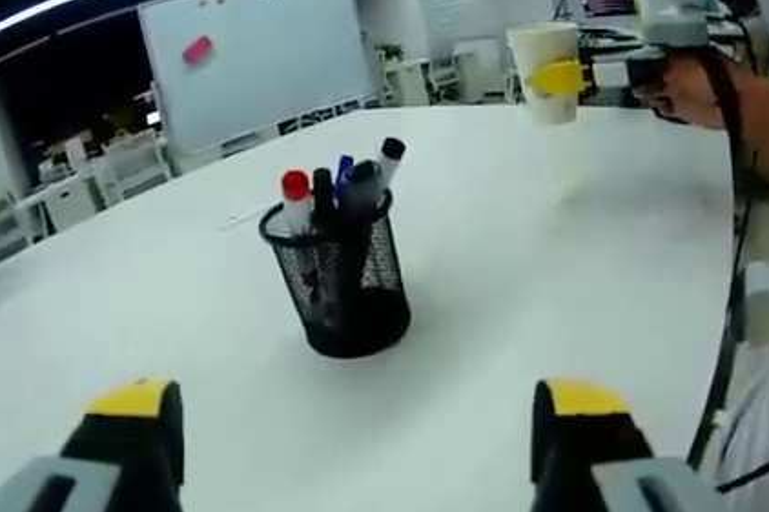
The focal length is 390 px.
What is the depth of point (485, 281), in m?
0.29
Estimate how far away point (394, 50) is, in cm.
460.6
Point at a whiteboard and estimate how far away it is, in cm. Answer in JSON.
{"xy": [283, 57], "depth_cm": 139.6}
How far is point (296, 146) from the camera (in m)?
1.01
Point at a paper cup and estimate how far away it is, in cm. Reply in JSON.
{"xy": [538, 44], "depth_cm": 30.1}
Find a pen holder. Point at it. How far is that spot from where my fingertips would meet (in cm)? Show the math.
Where the fingertips would meet: pixel (350, 349), depth ~ 12.4 cm
Pen holder: pixel (339, 268), depth ~ 22.5 cm
Forward = object depth - fingertip depth = 22.5 - 12.4 = 10.1 cm
Right of the fingertips ~ -0.8 cm
Down from the fingertips ~ -1.1 cm
Total distance = sqrt(forward**2 + right**2 + down**2) = sqrt(10.1**2 + (-0.8)**2 + (-1.1)**2) = 10.2 cm
